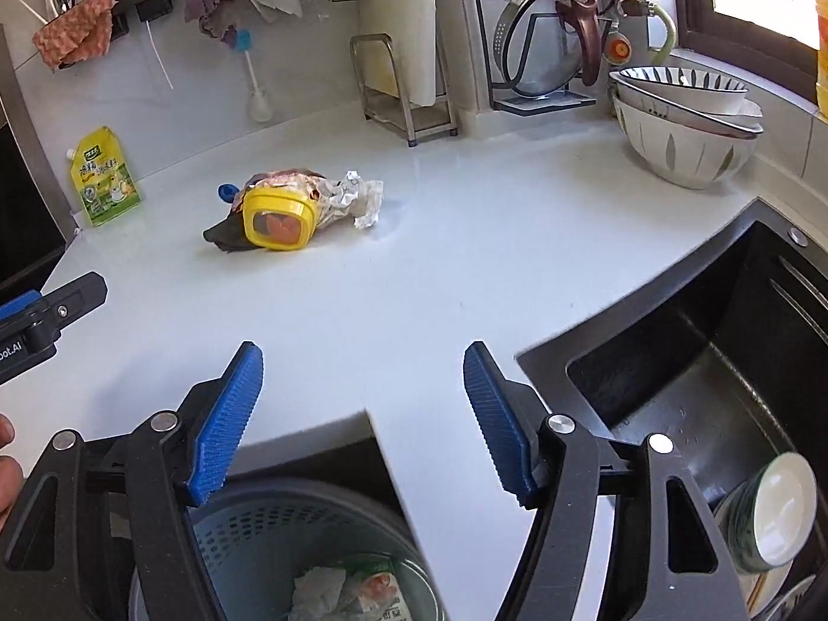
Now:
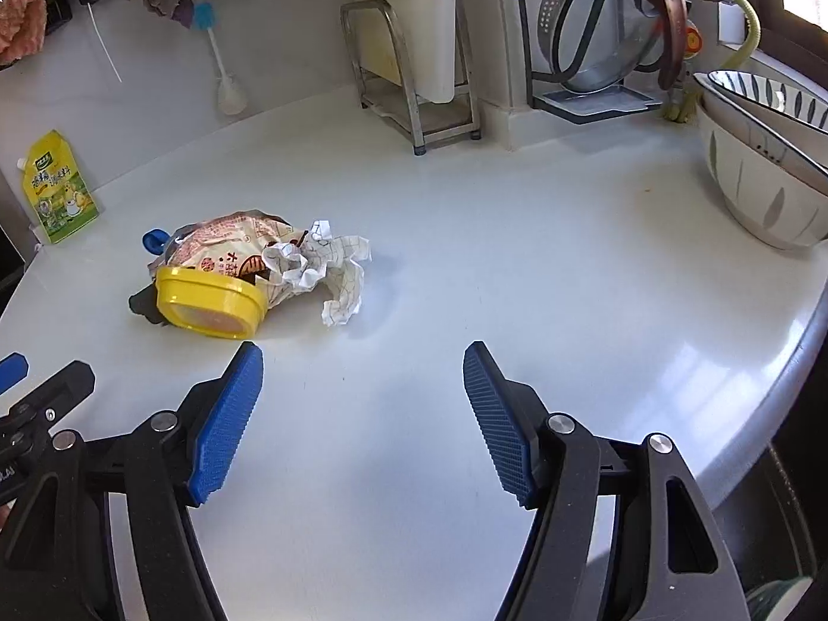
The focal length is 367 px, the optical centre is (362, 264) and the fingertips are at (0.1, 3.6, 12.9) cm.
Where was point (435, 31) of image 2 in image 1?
[422, 53]
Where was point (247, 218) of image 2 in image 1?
[298, 174]
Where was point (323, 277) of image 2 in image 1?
[354, 204]
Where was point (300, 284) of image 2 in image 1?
[341, 203]
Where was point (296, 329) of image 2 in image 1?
[334, 240]
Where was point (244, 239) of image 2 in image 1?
[297, 186]
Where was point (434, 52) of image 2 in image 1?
[422, 69]
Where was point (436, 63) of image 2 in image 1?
[423, 77]
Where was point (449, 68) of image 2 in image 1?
[432, 81]
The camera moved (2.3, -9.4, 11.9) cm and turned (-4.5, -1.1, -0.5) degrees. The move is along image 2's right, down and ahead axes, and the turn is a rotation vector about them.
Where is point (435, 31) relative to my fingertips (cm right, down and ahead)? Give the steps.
In image 1: (422, 53)
Lens distortion: too large to triangulate
Depth by eye ≈ 25.6 cm
Right of the camera ≈ 6.1 cm
Down from the camera ≈ -19.3 cm
From the fingertips = (right, down, depth) − fingertips = (6.1, -19.3, 25.6) − (0.1, 3.6, 12.9) = (6.0, -22.9, 12.7) cm
Between the fingers? no
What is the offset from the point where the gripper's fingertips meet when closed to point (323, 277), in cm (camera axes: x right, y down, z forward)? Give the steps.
In image 1: (354, 204)
Lens distortion: small
With the camera's turn undone = (354, 204) rotated by (4.5, 1.1, 0.5) degrees = (362, 174)
Disparity in y = 174 − 277 = -103 px
Pixels from centre = 174 − 264 = -90 px
Depth = (focal length × move down − pixels from centre × move ahead) ÷ disparity = (367 × (-9.4) − (-90) × 11.9) ÷ (-103) = (-3449.8 − (-1071)) ÷ (-103) = -2378.8 ÷ (-103) = 23.1 cm
Right of the camera = (x − centre x) × depth ÷ focal length = (323 − 362) × 23.1 ÷ 367 = -2.5 cm
Down from the camera = (y − centre y) × depth ÷ focal length = (277 − 264) × 23.1 ÷ 367 = 0.8 cm
From the fingertips = (right, down, depth) − fingertips = (-2.5, 0.8, 23.1) − (0.1, 3.6, 12.9) = (-2.6, -2.8, 10.2) cm
Between the fingers? no
